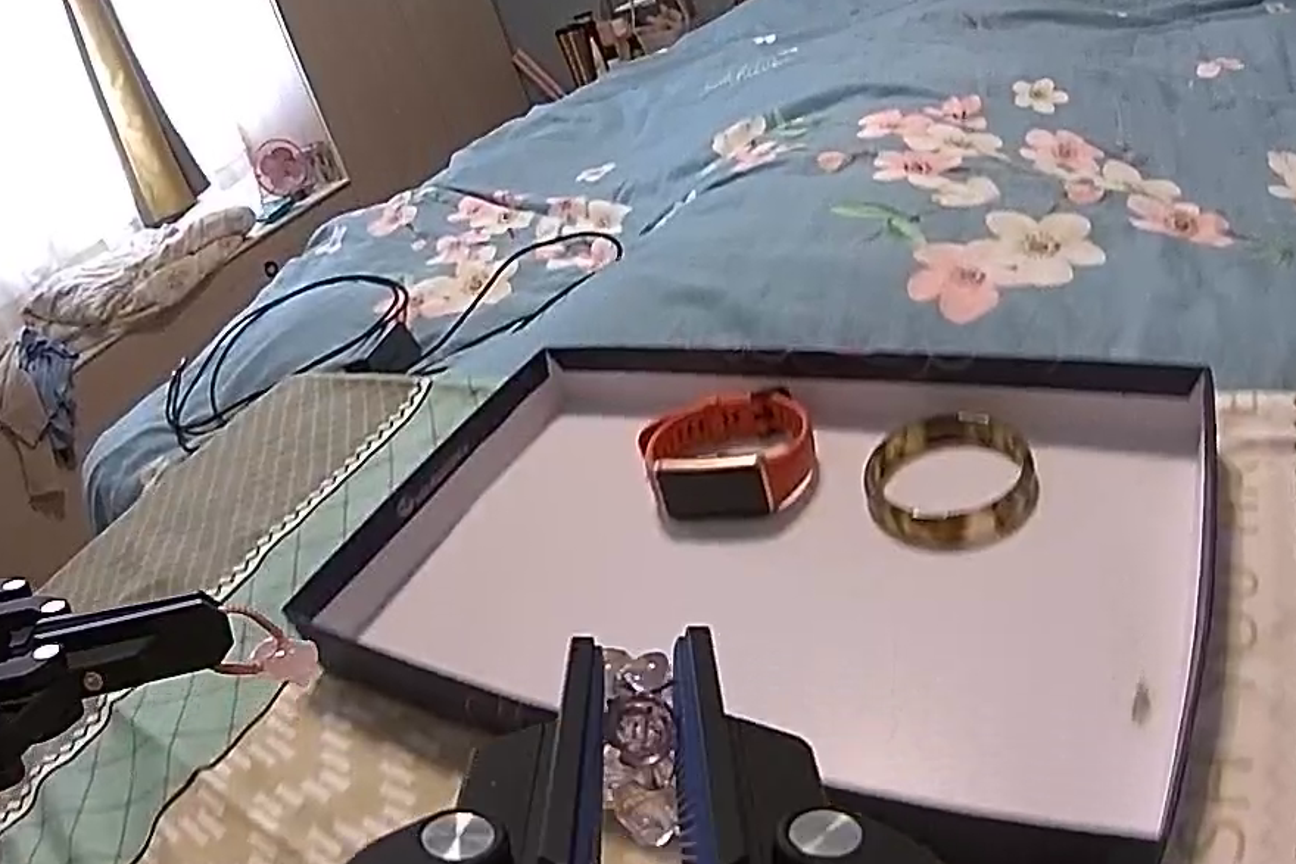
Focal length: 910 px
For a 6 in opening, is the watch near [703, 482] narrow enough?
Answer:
yes
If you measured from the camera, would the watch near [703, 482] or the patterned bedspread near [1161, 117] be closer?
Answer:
It's the watch.
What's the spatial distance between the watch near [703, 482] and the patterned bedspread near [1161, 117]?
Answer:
About 74.7 cm apart.
